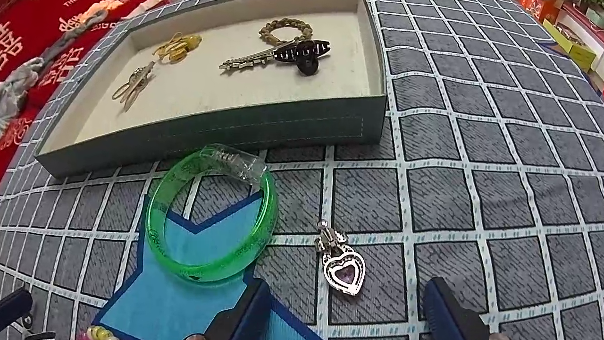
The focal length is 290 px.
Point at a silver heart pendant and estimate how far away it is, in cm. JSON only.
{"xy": [344, 270], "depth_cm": 12.8}
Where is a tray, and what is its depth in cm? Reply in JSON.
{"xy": [192, 104], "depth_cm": 18.7}
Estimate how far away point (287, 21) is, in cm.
23.9
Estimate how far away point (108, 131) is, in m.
0.182
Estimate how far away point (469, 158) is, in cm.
16.0
